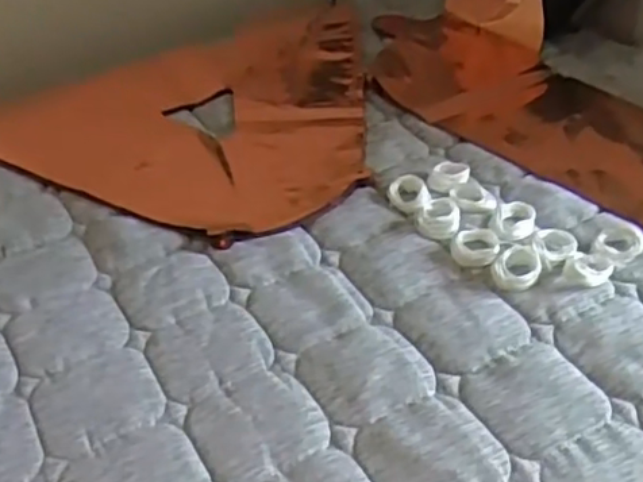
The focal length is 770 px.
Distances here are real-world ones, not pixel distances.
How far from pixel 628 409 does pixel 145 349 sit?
27.1 centimetres

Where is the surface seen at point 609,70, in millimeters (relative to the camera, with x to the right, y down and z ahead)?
(242, -143, 632)

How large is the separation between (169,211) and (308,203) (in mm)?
97

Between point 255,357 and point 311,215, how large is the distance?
12.5 centimetres

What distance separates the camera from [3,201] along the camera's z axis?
1.916 ft

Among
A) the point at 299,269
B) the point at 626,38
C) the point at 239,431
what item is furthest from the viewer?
the point at 626,38

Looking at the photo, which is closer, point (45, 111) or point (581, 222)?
point (581, 222)

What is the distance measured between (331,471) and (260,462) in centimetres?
3.7

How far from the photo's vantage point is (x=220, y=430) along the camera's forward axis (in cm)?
40.6

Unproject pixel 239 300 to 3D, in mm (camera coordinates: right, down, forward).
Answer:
(-50, 37, 481)

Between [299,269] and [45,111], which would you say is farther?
[45,111]

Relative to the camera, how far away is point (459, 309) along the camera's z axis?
1.463 ft

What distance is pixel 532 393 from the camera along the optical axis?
1.301 ft

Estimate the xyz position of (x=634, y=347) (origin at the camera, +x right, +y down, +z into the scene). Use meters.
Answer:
(0.170, 0.058, 0.410)

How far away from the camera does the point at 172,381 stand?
1.434 feet

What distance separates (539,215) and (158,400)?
0.269 meters

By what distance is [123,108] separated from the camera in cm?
67.5

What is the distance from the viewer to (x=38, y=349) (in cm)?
46.8

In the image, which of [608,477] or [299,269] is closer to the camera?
[608,477]

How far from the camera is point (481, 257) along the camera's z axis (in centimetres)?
47.4

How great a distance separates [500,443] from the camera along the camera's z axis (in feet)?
1.238

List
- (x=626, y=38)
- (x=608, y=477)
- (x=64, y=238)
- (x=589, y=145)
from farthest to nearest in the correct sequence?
1. (x=626, y=38)
2. (x=589, y=145)
3. (x=64, y=238)
4. (x=608, y=477)

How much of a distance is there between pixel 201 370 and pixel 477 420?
0.513 feet
